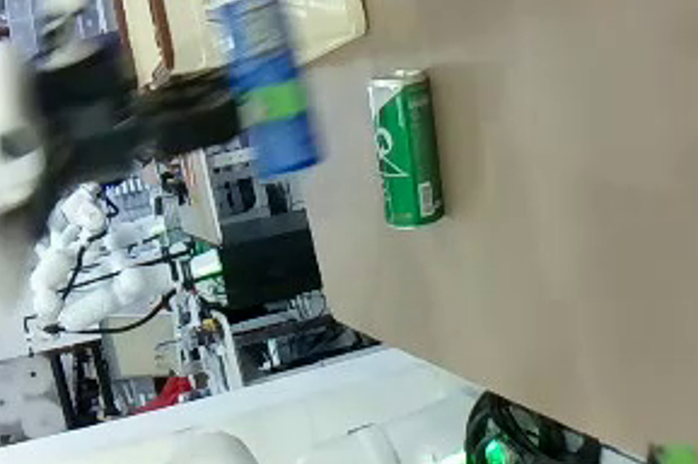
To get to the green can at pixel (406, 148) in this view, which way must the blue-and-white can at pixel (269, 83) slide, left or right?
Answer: Right.
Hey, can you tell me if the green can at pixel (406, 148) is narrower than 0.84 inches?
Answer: No.
